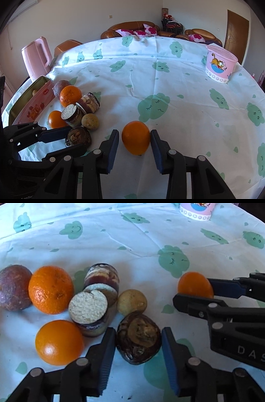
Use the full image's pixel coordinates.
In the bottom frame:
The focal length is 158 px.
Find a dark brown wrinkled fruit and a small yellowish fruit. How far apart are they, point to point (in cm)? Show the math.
Dark brown wrinkled fruit: pixel (138, 337), depth ~ 11.0 cm
Small yellowish fruit: pixel (132, 302), depth ~ 13.4 cm
Offset in the image plane ~ 2.5 cm
Depth offset = 13.4 - 11.0 = 2.4 cm
Distance = sqrt(offset in the image plane**2 + depth offset**2) = sqrt(2.5**2 + 2.4**2) = 3.5 cm
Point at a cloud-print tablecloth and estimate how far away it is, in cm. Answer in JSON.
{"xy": [117, 239], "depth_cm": 23.8}
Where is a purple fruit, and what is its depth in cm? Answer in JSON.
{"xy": [12, 287], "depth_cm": 11.1}
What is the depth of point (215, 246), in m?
0.27
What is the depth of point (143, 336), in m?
0.11
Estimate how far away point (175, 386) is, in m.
0.07
